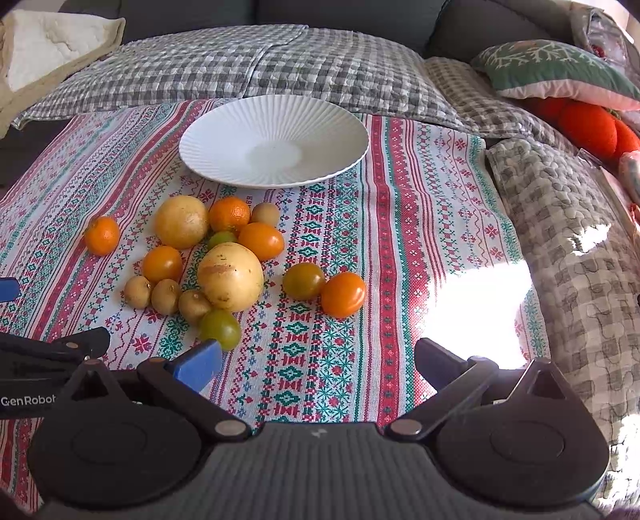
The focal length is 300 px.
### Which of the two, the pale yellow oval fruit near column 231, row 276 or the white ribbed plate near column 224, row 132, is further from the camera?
the white ribbed plate

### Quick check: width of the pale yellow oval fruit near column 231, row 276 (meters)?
0.046 m

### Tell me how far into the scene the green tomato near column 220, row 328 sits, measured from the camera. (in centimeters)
18.8 cm

